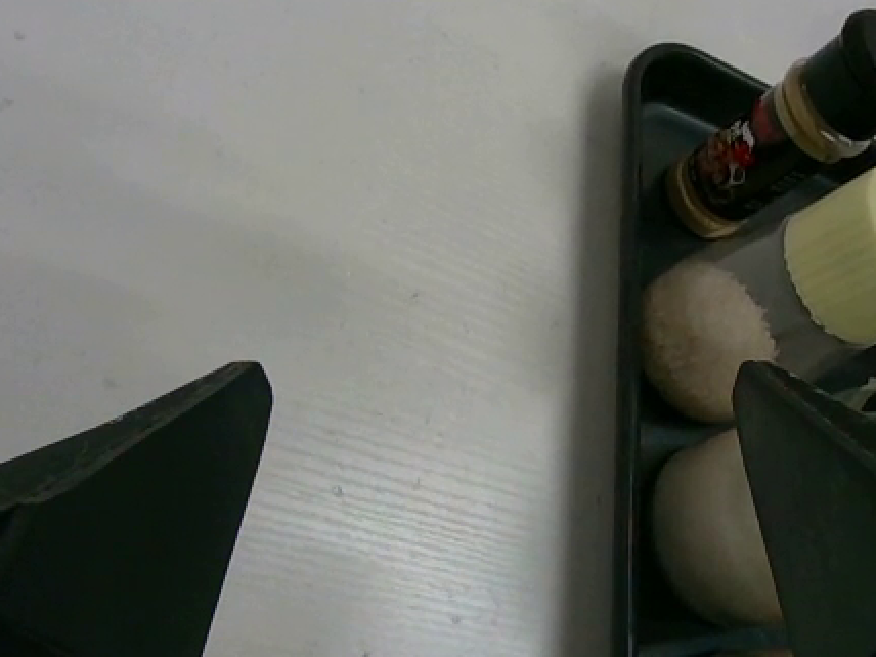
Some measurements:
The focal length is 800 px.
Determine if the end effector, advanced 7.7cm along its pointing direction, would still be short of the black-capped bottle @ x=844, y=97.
Yep
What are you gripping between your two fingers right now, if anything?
Nothing, the gripper is open
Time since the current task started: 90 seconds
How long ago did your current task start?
Your current task started 90 seconds ago.
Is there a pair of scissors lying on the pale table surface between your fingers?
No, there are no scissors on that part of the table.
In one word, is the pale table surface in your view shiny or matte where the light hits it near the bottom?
Shiny
